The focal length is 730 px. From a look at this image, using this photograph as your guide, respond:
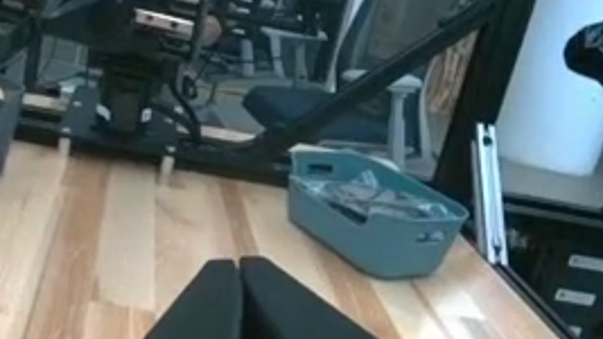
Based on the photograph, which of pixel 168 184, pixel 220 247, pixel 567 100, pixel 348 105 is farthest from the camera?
pixel 567 100

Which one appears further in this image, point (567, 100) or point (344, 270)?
point (567, 100)

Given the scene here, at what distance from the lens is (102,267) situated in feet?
1.706

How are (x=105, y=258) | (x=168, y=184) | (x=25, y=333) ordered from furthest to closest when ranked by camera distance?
(x=168, y=184) > (x=105, y=258) > (x=25, y=333)

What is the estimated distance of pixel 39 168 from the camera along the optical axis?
0.669 m

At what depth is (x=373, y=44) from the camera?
2.779 meters

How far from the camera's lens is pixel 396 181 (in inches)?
28.62

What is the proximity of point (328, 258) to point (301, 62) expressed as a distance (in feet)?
7.173

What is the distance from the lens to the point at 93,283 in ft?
1.626

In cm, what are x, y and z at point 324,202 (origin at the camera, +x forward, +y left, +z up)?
(66.1, -1.7, -2.9)

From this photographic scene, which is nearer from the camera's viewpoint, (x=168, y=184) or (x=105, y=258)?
(x=105, y=258)

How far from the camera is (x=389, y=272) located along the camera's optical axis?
62.9cm

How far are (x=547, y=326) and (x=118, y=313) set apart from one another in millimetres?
352

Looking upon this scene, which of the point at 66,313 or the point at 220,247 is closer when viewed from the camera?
the point at 66,313

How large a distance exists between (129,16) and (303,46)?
2.239m

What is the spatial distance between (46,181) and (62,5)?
187mm

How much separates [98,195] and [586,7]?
12.163 ft

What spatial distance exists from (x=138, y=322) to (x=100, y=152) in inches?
12.42

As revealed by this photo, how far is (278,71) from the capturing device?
2.776 m

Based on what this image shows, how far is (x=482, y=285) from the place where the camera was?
676mm

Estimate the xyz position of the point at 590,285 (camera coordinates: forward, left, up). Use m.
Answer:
(0.888, -0.318, -0.130)

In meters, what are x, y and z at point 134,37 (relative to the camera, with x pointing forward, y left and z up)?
(0.571, 0.134, 0.106)

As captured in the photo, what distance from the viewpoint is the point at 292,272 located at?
0.603 meters
